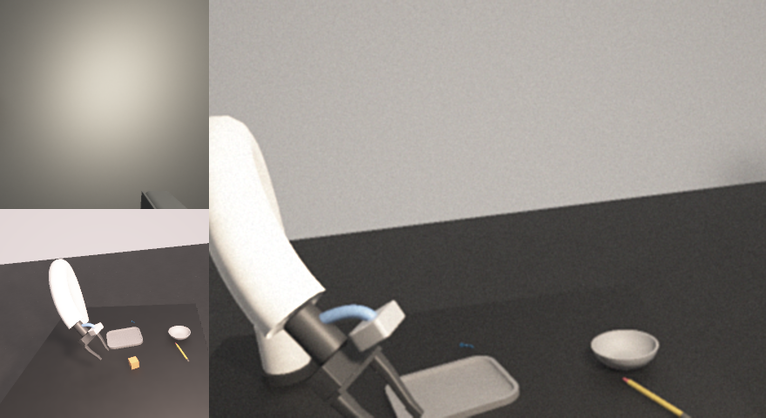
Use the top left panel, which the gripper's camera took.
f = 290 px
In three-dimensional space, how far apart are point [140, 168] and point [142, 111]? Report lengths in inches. Roughly 1.8 inches.
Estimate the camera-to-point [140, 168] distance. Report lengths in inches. Close to 8.5 inches.
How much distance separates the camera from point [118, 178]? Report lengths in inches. Roughly 8.2 inches from the viewpoint.
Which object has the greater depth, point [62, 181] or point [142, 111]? Point [142, 111] sits farther back.
